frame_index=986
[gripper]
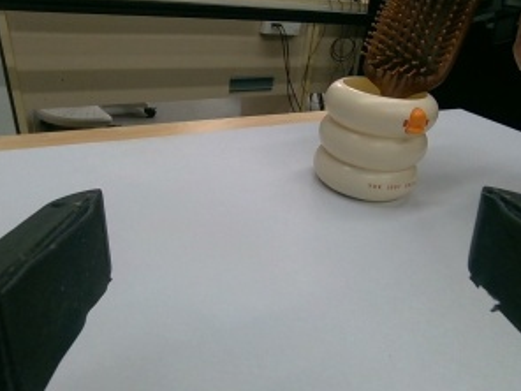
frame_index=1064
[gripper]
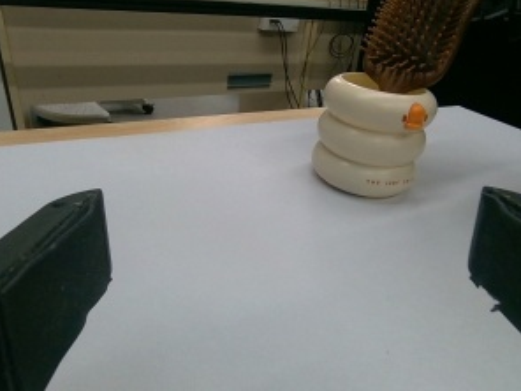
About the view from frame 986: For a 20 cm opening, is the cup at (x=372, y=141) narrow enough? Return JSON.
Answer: {"answer": true}
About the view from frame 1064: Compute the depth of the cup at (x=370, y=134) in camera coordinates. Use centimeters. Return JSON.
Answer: {"answer_cm": 33.2}
